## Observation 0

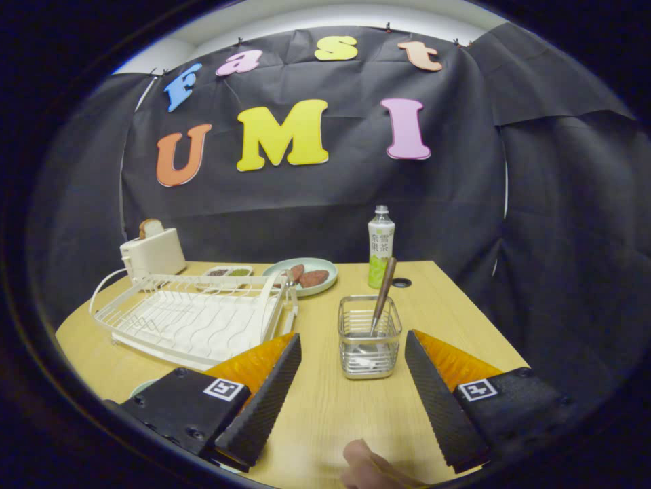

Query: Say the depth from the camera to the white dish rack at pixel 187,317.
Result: about 15.1 inches
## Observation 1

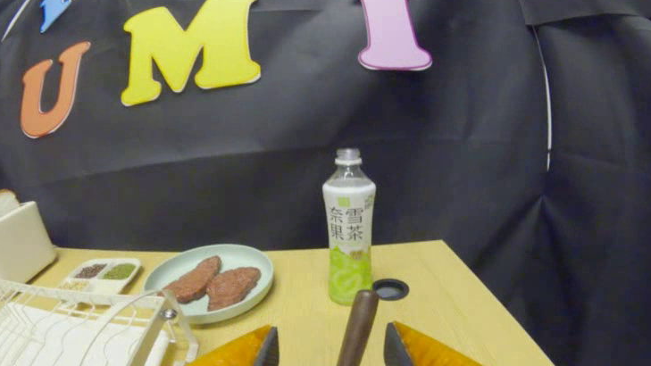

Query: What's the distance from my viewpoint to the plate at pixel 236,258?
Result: about 18.7 inches
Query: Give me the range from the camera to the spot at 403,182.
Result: about 23.3 inches
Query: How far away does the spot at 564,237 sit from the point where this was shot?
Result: about 19.8 inches
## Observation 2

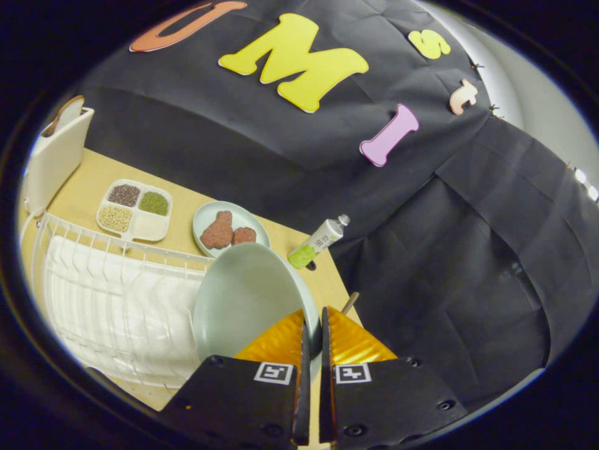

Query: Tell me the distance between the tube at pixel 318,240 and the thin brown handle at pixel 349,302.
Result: about 8.1 inches
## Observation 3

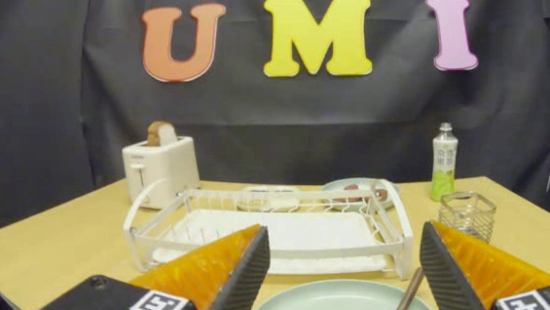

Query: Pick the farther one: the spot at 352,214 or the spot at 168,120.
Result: the spot at 168,120
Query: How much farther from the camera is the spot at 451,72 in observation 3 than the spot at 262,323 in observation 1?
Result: 21.3 inches
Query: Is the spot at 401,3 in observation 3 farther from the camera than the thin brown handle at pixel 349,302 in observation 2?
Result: yes
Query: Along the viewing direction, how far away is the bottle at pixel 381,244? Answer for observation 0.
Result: about 19.1 inches
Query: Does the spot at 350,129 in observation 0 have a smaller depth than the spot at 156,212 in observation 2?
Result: no
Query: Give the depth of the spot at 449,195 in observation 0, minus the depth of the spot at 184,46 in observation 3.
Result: -12.0 inches
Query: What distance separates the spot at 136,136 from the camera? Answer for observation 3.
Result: about 41.5 inches
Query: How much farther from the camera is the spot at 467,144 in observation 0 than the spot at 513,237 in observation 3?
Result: 6.6 inches
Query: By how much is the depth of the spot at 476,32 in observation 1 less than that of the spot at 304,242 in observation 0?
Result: 10.5 inches
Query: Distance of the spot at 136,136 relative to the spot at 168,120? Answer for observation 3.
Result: about 6.0 inches
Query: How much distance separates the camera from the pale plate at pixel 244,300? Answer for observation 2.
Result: about 8.5 inches
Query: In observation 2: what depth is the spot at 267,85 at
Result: about 15.9 inches
